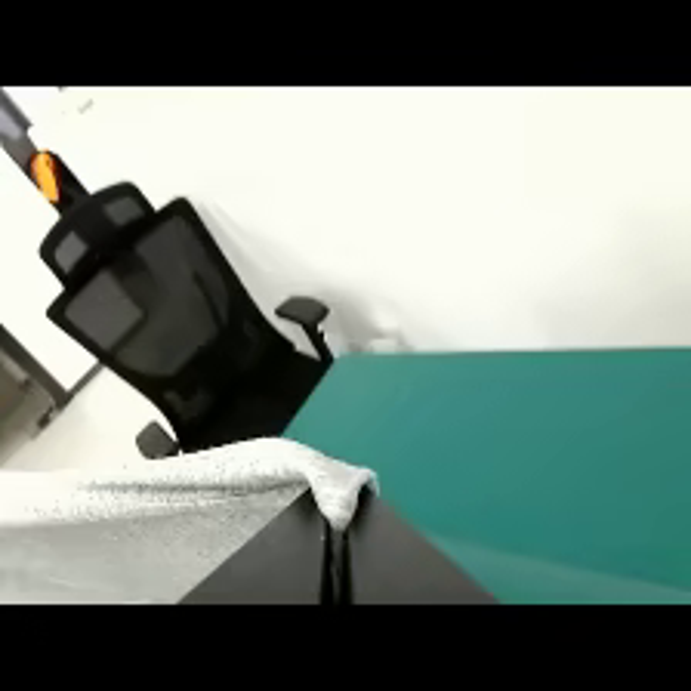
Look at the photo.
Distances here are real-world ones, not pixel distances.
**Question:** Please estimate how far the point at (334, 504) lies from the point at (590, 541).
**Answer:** 24in

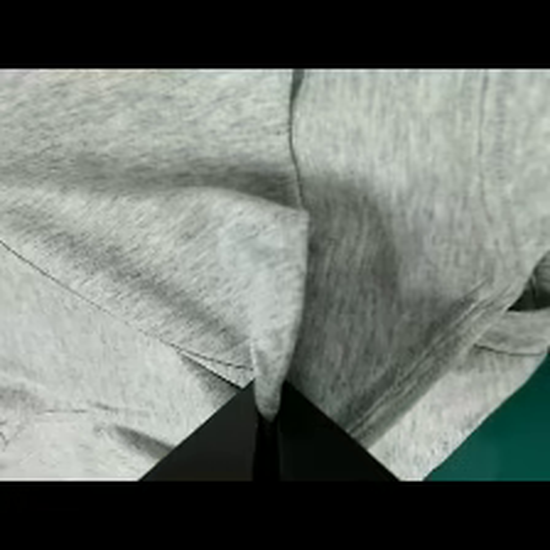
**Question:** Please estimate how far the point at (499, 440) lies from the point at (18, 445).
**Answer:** 11in

